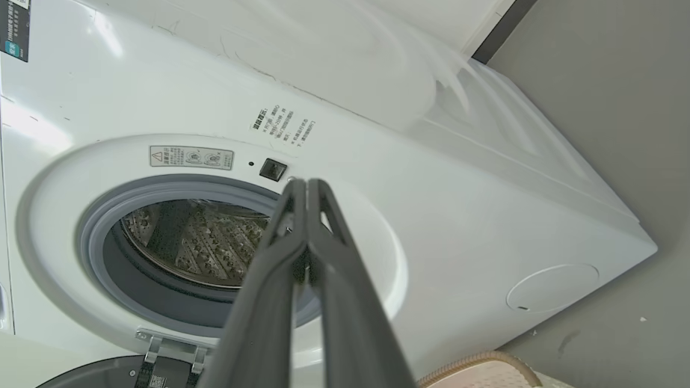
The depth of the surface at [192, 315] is 57.2 cm.
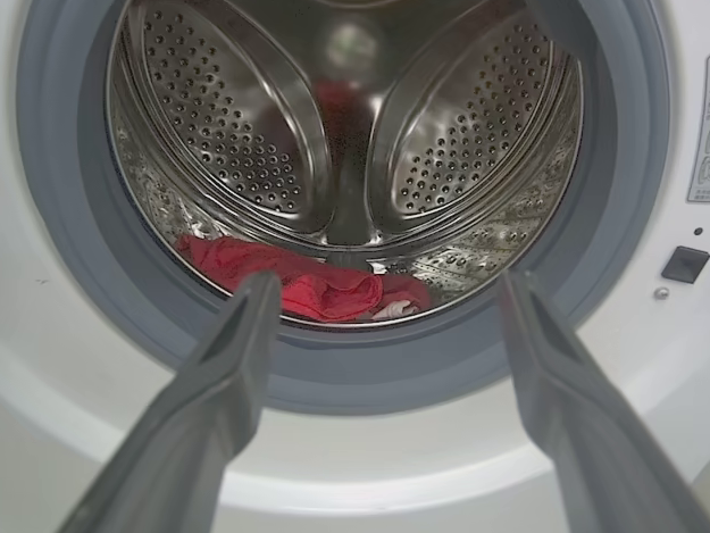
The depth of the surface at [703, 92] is 26.9 cm.
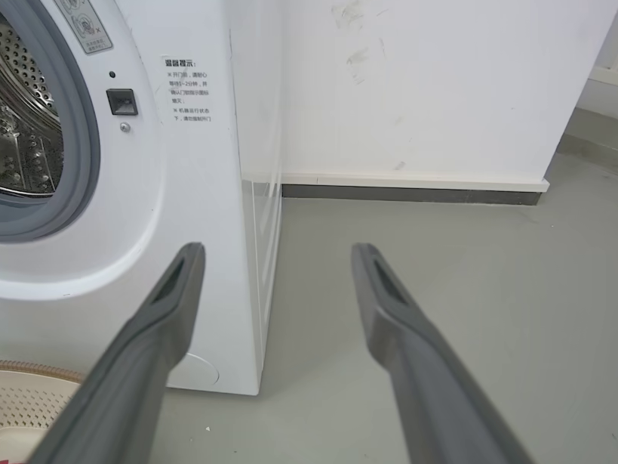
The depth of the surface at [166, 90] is 27.0 cm.
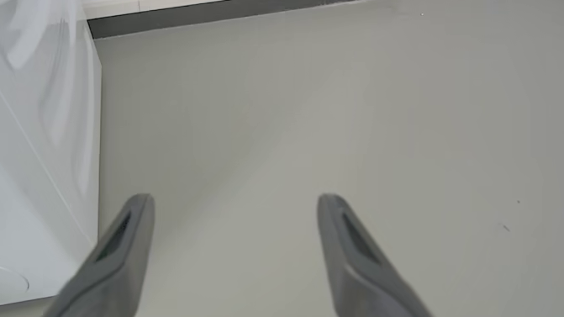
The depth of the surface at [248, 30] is 87.2 cm.
